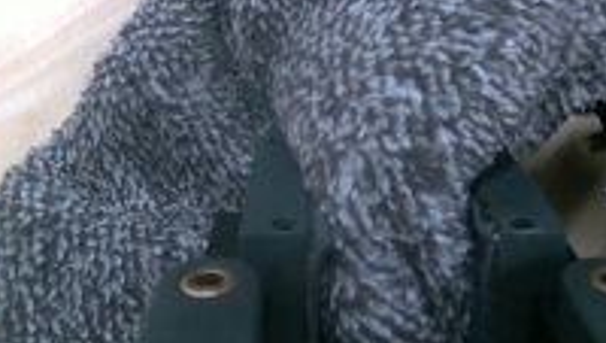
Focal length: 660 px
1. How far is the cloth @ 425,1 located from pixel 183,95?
4.2 centimeters
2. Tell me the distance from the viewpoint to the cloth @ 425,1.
8.3 centimeters
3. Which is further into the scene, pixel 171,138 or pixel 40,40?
pixel 40,40
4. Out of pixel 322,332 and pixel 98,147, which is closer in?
pixel 322,332
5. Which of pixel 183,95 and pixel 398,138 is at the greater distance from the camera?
pixel 183,95
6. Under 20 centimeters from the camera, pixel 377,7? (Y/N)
Y
